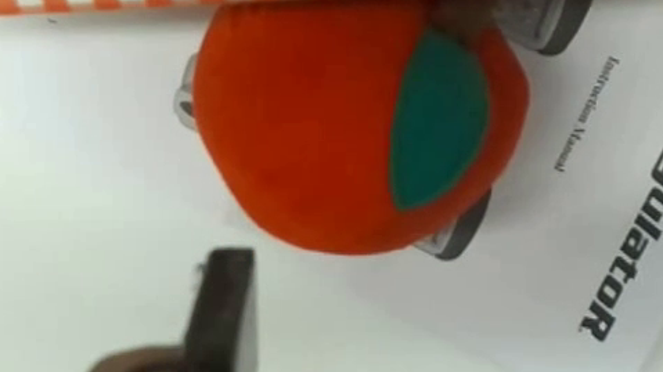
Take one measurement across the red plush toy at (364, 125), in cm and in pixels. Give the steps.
Physical size ≈ 7.8 cm
Opposite edges: (199, 134), (524, 117)
Size in the image = √((524 − 199)² + (134 − 117)²) = 325 px
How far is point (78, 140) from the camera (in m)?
0.319
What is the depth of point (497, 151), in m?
0.239
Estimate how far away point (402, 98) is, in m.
0.215
